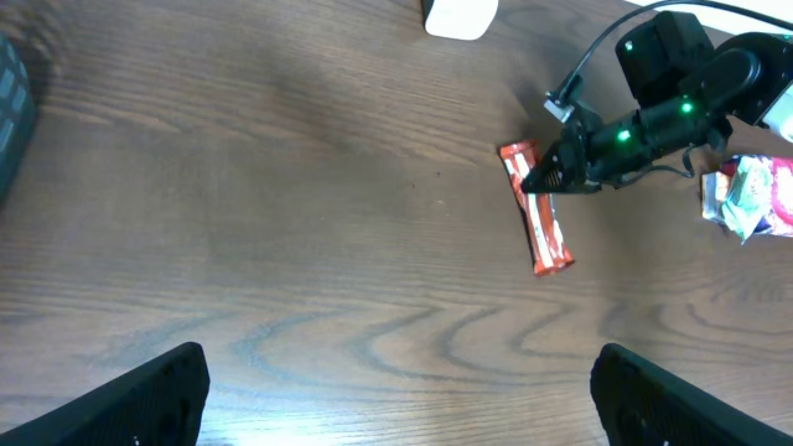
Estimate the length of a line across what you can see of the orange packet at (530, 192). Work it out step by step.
True span ≈ 17.6 cm
Opposite edges: (515, 144), (556, 271)
Apparent span = √((556 - 515)² + (271 - 144)²) = 133 px
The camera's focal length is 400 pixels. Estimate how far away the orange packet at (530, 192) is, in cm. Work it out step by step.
Distance from the camera = focal length · true span / apparent span = 400 · 17.6 / 133 = 52.9 cm
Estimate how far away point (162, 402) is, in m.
0.079
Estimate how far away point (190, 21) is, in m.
0.445
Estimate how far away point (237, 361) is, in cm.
38.5
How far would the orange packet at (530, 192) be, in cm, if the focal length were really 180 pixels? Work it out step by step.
Distance from the camera = focal length · true span / apparent span = 180 · 17.6 / 133 = 23.8 cm
